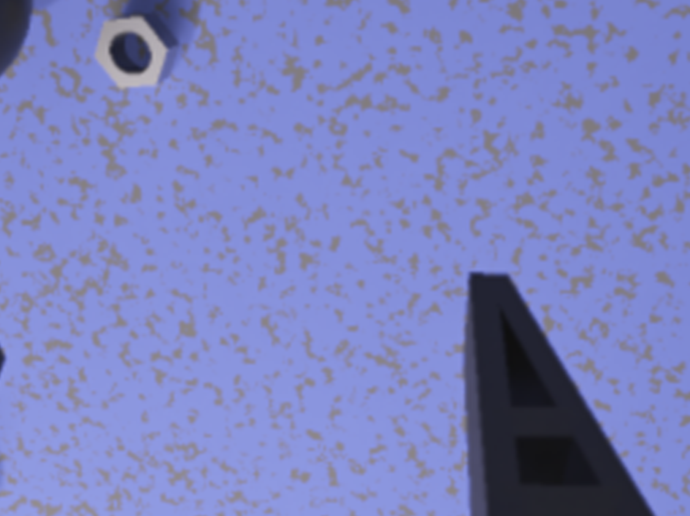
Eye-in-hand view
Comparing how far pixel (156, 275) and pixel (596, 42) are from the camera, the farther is pixel (156, 275).
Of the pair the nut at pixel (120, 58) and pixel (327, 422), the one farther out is pixel (327, 422).
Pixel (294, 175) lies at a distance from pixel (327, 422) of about 75 millimeters.
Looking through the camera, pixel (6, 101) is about 219 millimeters away.
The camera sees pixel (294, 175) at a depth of 211 millimeters.
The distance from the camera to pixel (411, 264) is 215 millimeters.
